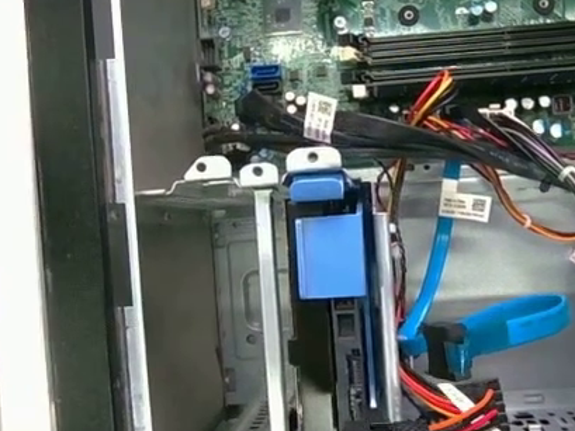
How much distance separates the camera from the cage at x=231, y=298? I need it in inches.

It's roughly 13.2 in from the lens.

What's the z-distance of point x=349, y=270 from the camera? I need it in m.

Somewhere near 0.175 m.

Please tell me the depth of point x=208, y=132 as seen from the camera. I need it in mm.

It's 309 mm away.

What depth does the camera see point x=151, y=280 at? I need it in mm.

The depth is 236 mm.

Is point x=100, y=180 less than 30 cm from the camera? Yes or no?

yes

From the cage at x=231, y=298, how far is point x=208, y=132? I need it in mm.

Roughly 98 mm in a straight line.

